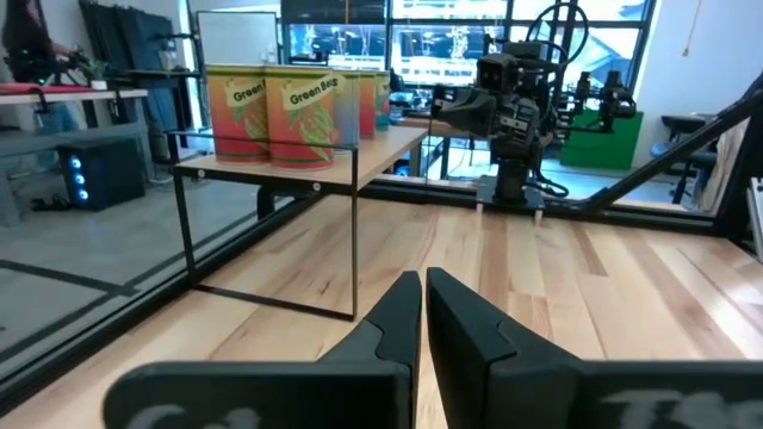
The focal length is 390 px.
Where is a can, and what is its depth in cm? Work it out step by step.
Pixel: (234, 81)
Opposite edges: (235, 65), (242, 163)
Size in the image = sqrt((242 - 235)**2 + (163 - 65)**2) = 98 px
Real size ~ 9.5 cm
Distance from the camera = focal length * real size / size in the image = 390 * 9.5 / 98 = 37.8 cm
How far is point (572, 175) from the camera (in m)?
4.044
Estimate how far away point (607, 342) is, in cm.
38.6
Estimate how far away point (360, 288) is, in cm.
46.5
